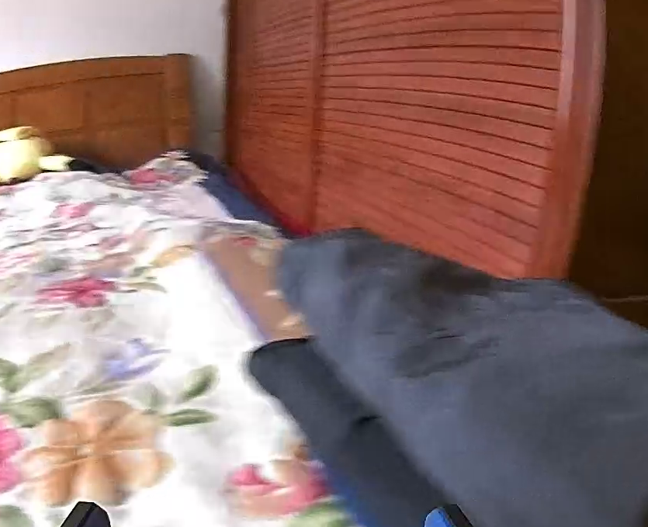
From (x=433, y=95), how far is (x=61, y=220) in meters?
0.999

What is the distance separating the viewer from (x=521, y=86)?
1.845ft

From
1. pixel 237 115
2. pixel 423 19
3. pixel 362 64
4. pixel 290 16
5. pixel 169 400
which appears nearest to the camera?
pixel 169 400

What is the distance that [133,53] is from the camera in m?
1.870

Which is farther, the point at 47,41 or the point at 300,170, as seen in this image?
the point at 47,41

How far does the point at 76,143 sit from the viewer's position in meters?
1.754

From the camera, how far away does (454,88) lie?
677mm

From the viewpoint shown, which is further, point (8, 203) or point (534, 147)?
point (8, 203)

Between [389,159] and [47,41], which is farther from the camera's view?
[47,41]

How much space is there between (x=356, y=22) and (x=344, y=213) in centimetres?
40.5

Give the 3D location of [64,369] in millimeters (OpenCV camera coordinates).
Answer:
(-328, 123, 547)

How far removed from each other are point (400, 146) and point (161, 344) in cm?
50.8

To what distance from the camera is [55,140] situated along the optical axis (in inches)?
67.37

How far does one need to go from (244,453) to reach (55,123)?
5.856 ft

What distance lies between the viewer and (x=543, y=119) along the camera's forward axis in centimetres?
54.2

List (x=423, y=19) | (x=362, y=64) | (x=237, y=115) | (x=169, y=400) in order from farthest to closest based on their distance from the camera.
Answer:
(x=237, y=115), (x=362, y=64), (x=423, y=19), (x=169, y=400)

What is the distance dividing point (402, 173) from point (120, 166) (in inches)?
55.54

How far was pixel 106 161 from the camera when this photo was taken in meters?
1.821

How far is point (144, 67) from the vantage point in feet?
6.082

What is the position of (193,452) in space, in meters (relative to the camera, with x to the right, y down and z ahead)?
(-0.123, 0.177, 0.428)

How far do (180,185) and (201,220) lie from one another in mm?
616

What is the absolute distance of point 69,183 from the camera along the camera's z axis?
1464mm

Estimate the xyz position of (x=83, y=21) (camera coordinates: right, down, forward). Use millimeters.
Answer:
(-958, -1103, 1737)
